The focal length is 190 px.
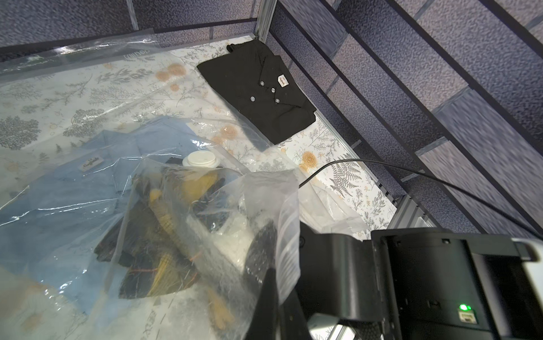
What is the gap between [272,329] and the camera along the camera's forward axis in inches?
2.37

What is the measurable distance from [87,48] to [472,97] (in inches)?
32.06

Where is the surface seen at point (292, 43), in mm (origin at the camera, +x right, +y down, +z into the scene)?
(61, -392, 638)

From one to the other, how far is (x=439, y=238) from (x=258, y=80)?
0.525 meters

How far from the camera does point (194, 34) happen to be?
0.545 m

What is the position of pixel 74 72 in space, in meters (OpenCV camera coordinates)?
(-0.398, -0.180, 0.380)

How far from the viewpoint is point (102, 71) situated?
0.402 m

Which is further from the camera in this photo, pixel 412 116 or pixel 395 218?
pixel 395 218

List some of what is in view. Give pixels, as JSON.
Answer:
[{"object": "blue shirt", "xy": [73, 189]}, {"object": "white cap", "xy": [200, 158]}]

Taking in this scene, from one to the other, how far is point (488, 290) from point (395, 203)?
0.549 meters

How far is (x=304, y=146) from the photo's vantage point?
1.713 ft

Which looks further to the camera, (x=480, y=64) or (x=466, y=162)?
(x=466, y=162)

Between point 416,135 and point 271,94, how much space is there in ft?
1.316

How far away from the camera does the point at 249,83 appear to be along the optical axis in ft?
1.733

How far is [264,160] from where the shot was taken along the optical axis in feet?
1.502

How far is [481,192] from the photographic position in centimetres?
45.6

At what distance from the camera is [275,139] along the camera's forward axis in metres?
0.486

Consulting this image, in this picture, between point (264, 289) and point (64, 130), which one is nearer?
point (264, 289)
